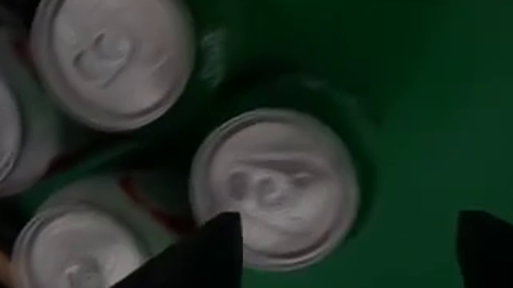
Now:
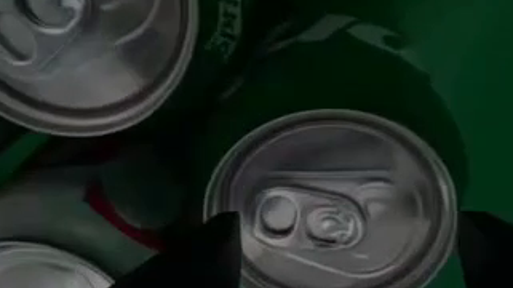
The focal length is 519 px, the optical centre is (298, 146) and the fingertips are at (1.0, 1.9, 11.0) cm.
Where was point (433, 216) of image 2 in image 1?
[340, 186]
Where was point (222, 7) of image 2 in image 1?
[211, 56]
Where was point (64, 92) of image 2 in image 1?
[113, 101]
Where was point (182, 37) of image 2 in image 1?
[184, 69]
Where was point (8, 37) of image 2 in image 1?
[86, 68]
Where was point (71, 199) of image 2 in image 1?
[112, 184]
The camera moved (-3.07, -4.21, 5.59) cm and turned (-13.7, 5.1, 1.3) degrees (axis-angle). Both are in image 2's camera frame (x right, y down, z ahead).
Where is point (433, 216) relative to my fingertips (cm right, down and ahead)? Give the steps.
In image 1: (340, 186)
Lens distortion: small
Without the rotation = (340, 186) rotated by (13.7, -5.1, -1.3) degrees = (293, 61)
Shift in y = 61 − 216 = -155 px
Pixels from centre = 61 − 146 = -85 px
Depth = (focal length × move down − pixels from centre × move ahead) ÷ shift = (519 × (-4.21) − (-85) × 5.59) ÷ (-155) = (-2184.99 − (-475.15)) ÷ (-155) = -1709.84 ÷ (-155) = 11.0 cm
Right of the camera = (x − centre x) × depth ÷ focal length = (433 − 298) × 11.0 ÷ 519 = 2.9 cm
Down from the camera = (y − centre y) × depth ÷ focal length = (216 − 146) × 11.0 ÷ 519 = 1.5 cm
Offset = (right, down, depth) − fingertips = (2.9, 1.5, 11.0) − (1.0, 1.9, 11.0) = (1.9, -0.4, 0.0) cm
If I closed now, would that point be between the fingertips? yes
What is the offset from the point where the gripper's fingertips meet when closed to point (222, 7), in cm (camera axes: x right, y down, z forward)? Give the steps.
In image 1: (211, 56)
Lens distortion: small
Without the rotation = (211, 56) rotated by (13.7, -5.1, -1.3) degrees = (150, -81)
Shift in y = -81 − 7 = -88 px
Pixels from centre = -81 − 146 = -227 px
Depth = (focal length × move down − pixels from centre × move ahead) ÷ shift = (519 × (-4.21) − (-227) × 5.59) ÷ (-88) = (-2184.99 − (-1268.93)) ÷ (-88) = -916.06 ÷ (-88) = 10.4 cm
Right of the camera = (x − centre x) × depth ÷ focal length = (222 − 298) × 10.4 ÷ 519 = -1.5 cm
Down from the camera = (y − centre y) × depth ÷ focal length = (7 − 146) × 10.4 ÷ 519 = -2.8 cm
Offset = (right, down, depth) − fingertips = (-1.5, -2.8, 10.4) − (1.0, 1.9, 11.0) = (-2.5, -4.7, -0.6) cm
If I closed now, would that point be between the fingertips? no
